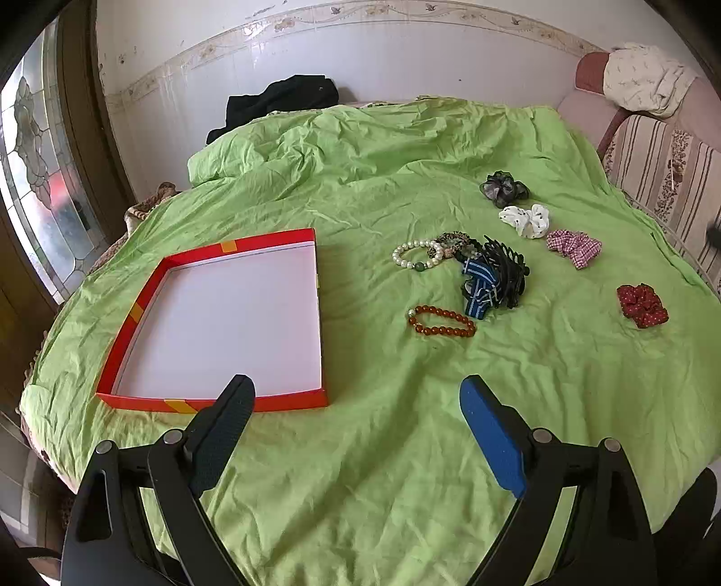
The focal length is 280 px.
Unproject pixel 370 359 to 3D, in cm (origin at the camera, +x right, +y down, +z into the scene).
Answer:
(1.1, 5.5, 26.0)

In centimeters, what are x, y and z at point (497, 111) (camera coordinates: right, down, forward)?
(36.7, -50.1, 53.4)

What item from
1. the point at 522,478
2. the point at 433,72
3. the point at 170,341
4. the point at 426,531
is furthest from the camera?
the point at 433,72

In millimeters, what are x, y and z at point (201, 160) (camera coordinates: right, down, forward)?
(-446, -400, 623)

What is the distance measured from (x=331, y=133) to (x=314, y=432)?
0.612 metres

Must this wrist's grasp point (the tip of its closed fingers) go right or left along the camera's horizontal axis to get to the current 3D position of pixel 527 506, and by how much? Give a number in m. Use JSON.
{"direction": "right", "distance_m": 0.038}

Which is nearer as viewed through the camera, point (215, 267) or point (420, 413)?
point (420, 413)

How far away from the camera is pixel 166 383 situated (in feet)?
0.784

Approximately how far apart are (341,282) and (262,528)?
28.1 centimetres

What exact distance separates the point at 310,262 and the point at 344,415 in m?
0.223

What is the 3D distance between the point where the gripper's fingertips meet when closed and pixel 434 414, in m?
0.115

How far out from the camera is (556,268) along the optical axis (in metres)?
0.331

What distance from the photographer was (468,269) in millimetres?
328

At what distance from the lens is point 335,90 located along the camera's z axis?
0.652 m

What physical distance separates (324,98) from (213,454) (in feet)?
2.809

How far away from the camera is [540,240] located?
0.388 meters

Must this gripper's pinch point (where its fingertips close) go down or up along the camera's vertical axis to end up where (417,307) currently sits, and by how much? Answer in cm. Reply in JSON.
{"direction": "up", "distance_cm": 2.9}

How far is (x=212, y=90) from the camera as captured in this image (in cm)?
68.6

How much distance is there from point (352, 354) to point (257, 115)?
2.395 feet

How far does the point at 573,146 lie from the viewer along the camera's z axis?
1.464 feet

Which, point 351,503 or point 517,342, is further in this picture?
point 517,342

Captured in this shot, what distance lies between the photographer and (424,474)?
0.172 metres

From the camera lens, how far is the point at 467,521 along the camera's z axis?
0.453 ft

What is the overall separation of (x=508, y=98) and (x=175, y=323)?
1.121 metres

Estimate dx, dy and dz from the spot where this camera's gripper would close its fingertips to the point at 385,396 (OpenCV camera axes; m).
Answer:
(0.023, 0.042, 0.086)

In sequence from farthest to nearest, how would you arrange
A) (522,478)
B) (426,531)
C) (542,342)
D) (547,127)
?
(547,127)
(542,342)
(426,531)
(522,478)
